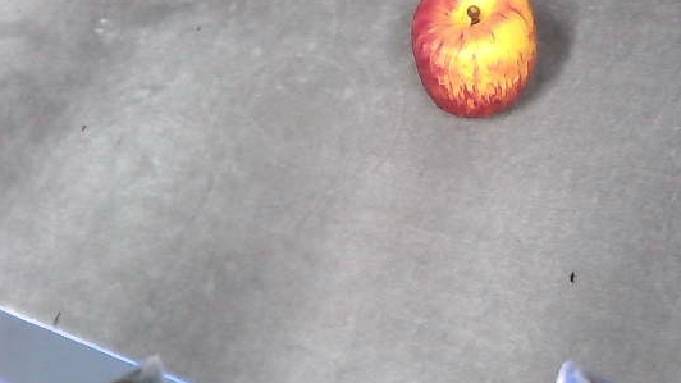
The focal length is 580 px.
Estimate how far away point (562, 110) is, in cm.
34.5
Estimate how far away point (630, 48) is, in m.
0.343
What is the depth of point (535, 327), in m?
0.311
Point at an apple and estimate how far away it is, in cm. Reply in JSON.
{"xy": [474, 22], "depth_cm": 31.5}
